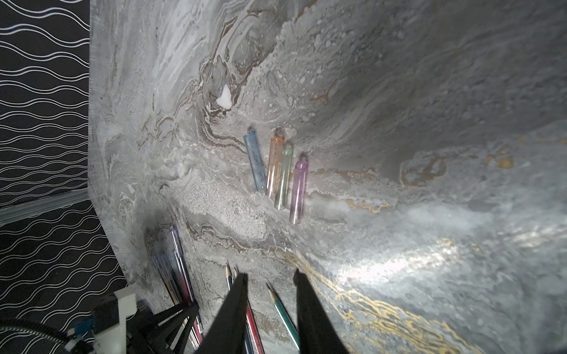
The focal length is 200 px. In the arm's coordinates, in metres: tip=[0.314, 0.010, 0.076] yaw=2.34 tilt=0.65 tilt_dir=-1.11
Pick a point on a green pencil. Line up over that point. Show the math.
Green pencil: at (284, 316)
Going straight down, the gripper lands at: (329, 224)
Error right in the image: about -0.039 m
Error up in the image: about -0.115 m
Image right, in the arm's axes = (cos(yaw), sin(yaw)) = (cos(2.34), sin(2.34)) = (-0.696, 0.718)
Image up, in the arm's axes = (-sin(yaw), cos(yaw)) = (-0.718, -0.696)
Move = error right * image right + error up * image up = -0.039 * (-0.696, 0.718) + (-0.115) * (-0.718, -0.696) = (0.110, 0.052) m
Goal = tip + move = (0.314, 0.010) + (0.110, 0.052) = (0.424, 0.062) m
Length of the move = sqrt(0.110^2 + 0.052^2) = 0.122 m
Lined up before the move (within 0.02 m)? 0.122 >= 0.02, so no
